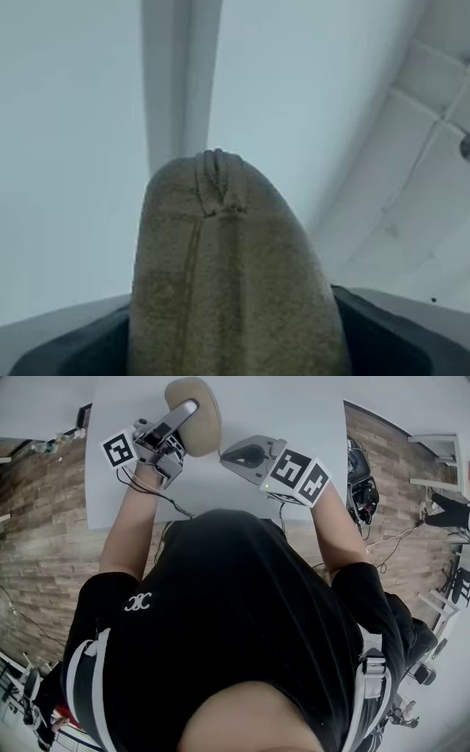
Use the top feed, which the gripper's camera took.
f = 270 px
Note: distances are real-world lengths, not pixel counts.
Can you estimate how far the spot at pixel (73, 105) is from the spot at pixel (218, 36)?

473 mm

Work out how much farther the spot at pixel (409, 201) lies from the camera than the spot at pixel (73, 105) does.

1515 mm

In this picture, how far from the camera is the spot at pixel (454, 120)?

1616 mm

What's the distance to the spot at pixel (218, 36) from the camera position?

676 mm

